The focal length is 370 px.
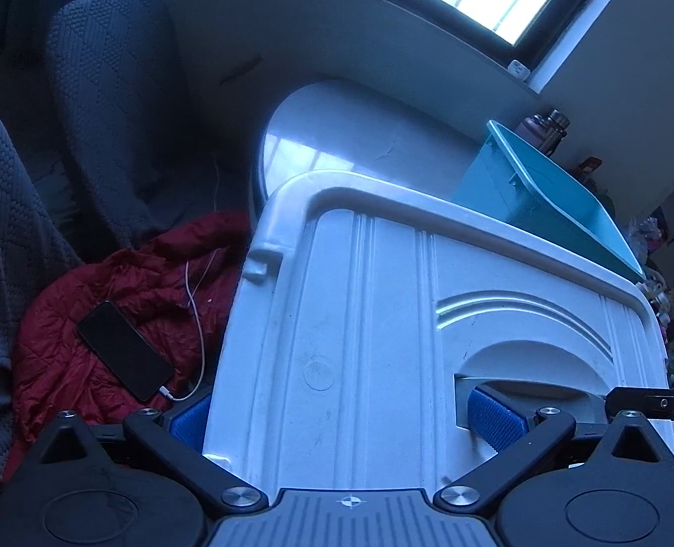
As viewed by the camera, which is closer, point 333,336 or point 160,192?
point 333,336

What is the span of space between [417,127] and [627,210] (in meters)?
1.024

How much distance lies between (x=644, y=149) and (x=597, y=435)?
144.1 centimetres

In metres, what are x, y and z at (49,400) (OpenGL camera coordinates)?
(-0.395, -0.162, -0.372)

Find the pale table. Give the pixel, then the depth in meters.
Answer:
[337,145], 0.578 meters

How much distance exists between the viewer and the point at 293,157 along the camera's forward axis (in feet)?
1.642

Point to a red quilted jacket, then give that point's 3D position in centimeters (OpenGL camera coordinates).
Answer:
(59,312), at (-43.1, -5.0, -45.8)

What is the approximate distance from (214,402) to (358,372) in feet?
0.171

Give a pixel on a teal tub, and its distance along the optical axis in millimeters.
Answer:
(531, 200), 392 millimeters

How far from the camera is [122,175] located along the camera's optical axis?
2.055 ft

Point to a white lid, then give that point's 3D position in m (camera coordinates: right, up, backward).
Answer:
[367,334], at (0.012, -0.023, -0.140)

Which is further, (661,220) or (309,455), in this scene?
(661,220)

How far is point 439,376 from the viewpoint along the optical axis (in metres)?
0.137

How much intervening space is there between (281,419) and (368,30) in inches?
37.04

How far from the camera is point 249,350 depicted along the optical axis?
0.409 ft

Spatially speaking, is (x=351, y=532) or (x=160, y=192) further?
(x=160, y=192)

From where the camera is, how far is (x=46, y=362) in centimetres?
40.2

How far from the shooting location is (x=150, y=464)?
76 mm

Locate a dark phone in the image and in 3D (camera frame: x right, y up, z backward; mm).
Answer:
(123, 349), at (-329, -110, -497)

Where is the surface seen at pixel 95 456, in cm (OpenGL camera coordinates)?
(-5.7, -4.1, -6.6)

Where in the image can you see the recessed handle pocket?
(531, 378)

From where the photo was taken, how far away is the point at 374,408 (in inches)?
4.87

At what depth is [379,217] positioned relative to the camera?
0.572ft
